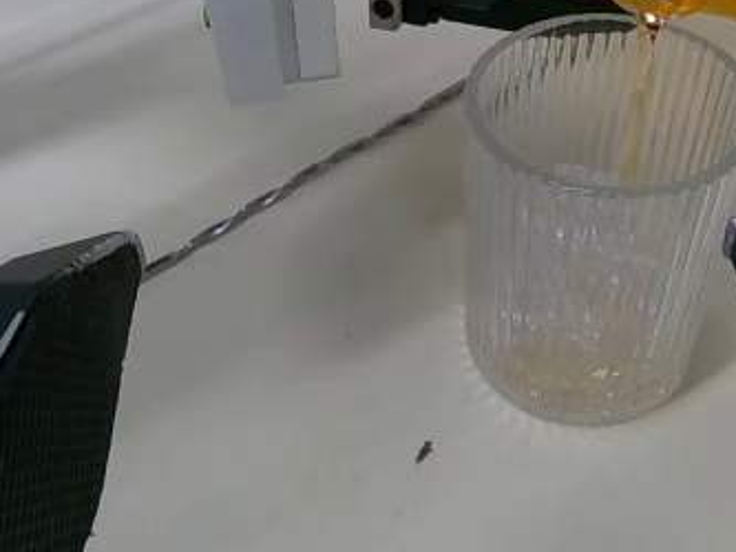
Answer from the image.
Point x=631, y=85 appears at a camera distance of 8.9 inches.
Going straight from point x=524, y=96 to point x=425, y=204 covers 3.5 inches.
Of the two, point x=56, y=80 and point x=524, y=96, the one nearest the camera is point x=524, y=96.
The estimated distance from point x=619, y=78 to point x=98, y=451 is 7.1 inches.
